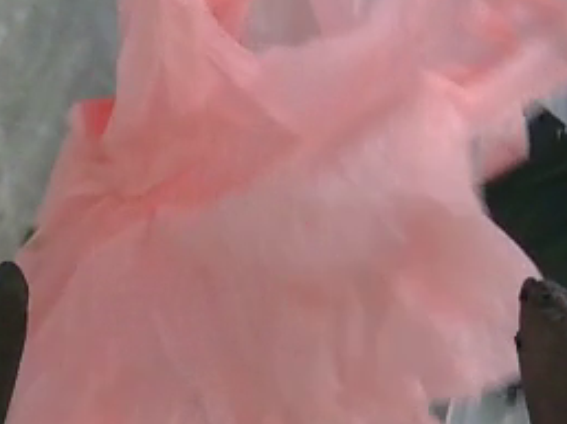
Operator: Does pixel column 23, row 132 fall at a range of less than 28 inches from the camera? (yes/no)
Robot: Yes
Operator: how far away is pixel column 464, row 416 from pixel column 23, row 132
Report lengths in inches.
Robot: Roughly 10.8 inches.
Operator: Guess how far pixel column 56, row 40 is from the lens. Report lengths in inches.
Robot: 15.9 inches, roughly.
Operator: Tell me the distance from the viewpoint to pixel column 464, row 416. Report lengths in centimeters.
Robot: Estimated at 47.2 centimeters.
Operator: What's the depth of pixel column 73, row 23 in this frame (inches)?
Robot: The depth is 16.3 inches.
